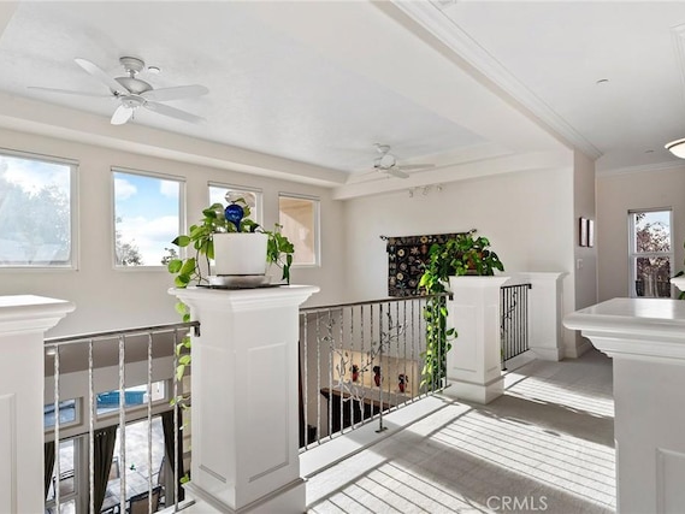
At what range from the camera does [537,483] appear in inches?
78.2

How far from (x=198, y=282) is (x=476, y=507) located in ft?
5.26

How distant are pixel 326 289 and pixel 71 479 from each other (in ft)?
14.5

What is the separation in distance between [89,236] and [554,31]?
4724 millimetres

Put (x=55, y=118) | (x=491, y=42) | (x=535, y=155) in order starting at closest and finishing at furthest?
(x=491, y=42), (x=55, y=118), (x=535, y=155)

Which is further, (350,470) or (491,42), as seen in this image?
(491,42)

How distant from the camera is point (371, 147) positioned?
5.45 meters

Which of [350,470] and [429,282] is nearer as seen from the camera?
[350,470]

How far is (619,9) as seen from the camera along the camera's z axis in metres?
2.32

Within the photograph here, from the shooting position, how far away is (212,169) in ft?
18.6

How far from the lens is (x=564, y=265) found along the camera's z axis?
5.01 metres

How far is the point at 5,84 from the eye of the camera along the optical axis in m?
3.51

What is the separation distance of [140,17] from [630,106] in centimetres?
407

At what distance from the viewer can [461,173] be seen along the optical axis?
5.71 meters

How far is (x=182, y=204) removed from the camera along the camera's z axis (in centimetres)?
540

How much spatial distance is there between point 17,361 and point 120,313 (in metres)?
4.11

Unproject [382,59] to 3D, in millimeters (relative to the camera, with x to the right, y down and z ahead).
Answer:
(243, -1209, 2510)

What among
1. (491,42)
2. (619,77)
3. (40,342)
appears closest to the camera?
(40,342)

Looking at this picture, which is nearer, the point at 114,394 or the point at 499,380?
the point at 499,380

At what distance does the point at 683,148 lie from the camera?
2.97 metres

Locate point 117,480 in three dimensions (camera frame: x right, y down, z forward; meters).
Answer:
(-3.45, 3.44, 6.28)

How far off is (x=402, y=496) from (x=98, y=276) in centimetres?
415

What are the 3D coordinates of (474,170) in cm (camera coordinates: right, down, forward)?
(180, -118, 556)
